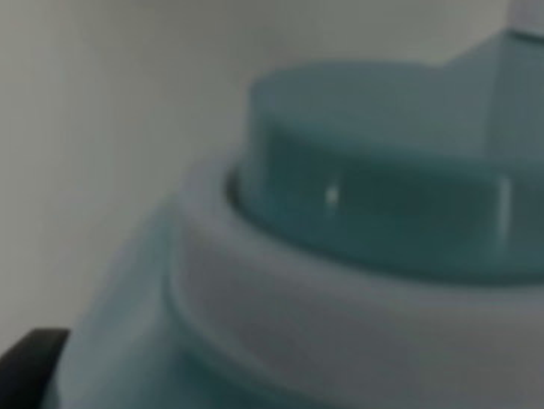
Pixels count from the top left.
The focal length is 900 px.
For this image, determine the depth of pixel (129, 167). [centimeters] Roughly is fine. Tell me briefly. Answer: The camera sees pixel (129, 167) at a depth of 23 centimeters.
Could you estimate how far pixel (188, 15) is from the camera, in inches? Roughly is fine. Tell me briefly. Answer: The depth of pixel (188, 15) is 9 inches.
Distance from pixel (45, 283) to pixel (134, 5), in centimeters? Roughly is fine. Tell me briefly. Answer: The distance of pixel (134, 5) from pixel (45, 283) is about 7 centimeters.
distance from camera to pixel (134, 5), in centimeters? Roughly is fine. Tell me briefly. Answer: Pixel (134, 5) has a depth from the camera of 22 centimeters.
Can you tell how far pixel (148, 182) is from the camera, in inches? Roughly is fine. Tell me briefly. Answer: Relative to the camera, pixel (148, 182) sits at a depth of 9 inches.
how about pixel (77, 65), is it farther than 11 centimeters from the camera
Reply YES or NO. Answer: YES
